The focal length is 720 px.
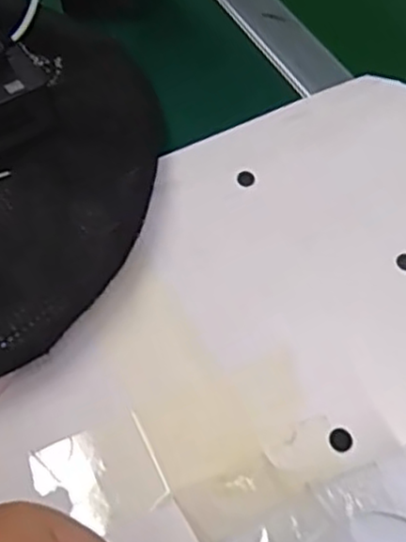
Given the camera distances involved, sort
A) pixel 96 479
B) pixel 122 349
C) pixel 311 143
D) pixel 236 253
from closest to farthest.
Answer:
pixel 96 479 → pixel 122 349 → pixel 236 253 → pixel 311 143

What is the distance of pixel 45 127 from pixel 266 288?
160 millimetres

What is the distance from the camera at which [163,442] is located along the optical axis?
1.098 ft

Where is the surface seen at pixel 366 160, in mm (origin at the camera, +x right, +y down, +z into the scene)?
(99, -67, 431)

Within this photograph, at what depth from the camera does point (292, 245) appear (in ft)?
1.326

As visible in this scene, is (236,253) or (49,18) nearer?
(236,253)

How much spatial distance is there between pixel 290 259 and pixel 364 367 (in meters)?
0.071

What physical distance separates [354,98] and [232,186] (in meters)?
0.111

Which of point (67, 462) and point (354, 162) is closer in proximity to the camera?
point (67, 462)

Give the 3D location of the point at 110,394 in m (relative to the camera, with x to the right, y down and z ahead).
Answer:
(-0.044, 0.058, 0.348)

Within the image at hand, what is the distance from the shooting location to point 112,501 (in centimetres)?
32.2

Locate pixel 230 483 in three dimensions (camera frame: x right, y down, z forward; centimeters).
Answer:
(1.2, 9.0, 32.3)

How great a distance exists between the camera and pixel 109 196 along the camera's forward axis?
391 millimetres

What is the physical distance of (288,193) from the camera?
42.1 centimetres

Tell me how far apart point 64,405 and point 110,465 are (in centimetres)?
3.6

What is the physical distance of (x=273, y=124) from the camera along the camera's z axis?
1.473ft

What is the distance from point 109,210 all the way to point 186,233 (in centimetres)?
4.5

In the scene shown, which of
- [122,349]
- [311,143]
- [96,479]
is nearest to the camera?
[96,479]

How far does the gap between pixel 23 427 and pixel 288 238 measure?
0.568 ft

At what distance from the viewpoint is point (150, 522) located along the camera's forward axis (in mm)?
316

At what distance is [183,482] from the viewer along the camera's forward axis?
1.063 ft

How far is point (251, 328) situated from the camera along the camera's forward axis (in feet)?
1.227
